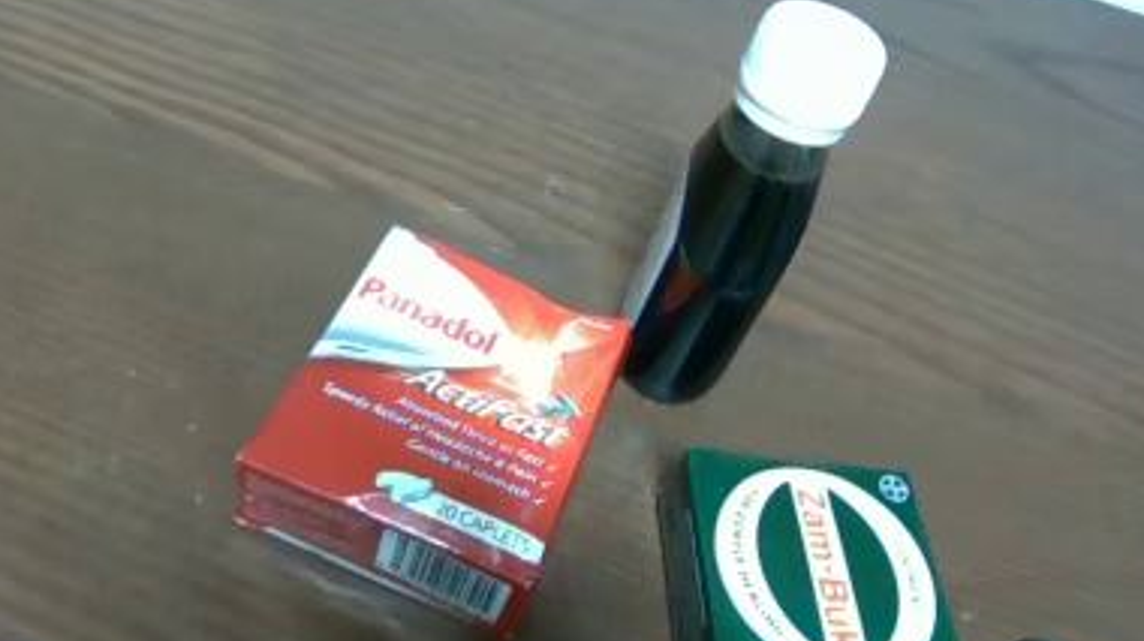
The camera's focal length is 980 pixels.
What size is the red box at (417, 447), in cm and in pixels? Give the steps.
Real size ≈ 8.6 cm
Endpoints: (364, 572), (493, 271)
Apparent size = √((493 - 364)² + (572 - 271)²) = 327 px
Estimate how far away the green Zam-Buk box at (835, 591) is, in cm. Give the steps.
Real size ≈ 6.6 cm
Endpoints: (669, 591), (943, 591)
Apparent size = 943 - 669 = 274 px
Distance from the camera = focal length · real size / apparent size = 980 · 6.6 / 274 = 23.6 cm
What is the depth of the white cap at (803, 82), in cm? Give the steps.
Real size ≈ 3.4 cm
Endpoints: (777, 136), (840, 9)
Apparent size = √((840 - 777)² + (136 - 9)²) = 142 px
Distance from the camera = focal length · real size / apparent size = 980 · 3.4 / 142 = 23.5 cm
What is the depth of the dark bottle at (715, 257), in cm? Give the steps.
Real size ≈ 11.4 cm
Endpoints: (650, 394), (836, 9)
Apparent size = √((836 - 650)² + (394 - 9)²) = 428 px
Distance from the camera = focal length · real size / apparent size = 980 · 11.4 / 428 = 26.1 cm
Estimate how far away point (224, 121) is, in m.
0.33
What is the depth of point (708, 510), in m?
0.24
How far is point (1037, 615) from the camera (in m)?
0.27
